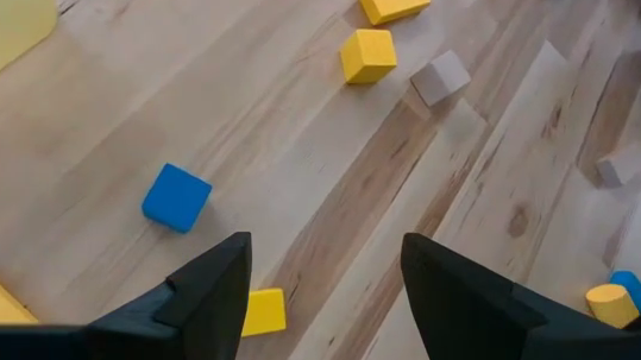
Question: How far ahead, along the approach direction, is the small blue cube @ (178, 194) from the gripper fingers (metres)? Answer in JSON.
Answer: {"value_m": 0.106}

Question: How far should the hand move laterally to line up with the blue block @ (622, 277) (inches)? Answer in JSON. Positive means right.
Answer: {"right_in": 11.4}

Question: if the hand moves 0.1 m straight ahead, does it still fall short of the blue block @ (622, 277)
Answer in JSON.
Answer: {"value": true}

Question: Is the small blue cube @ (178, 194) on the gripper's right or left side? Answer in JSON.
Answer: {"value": "left"}

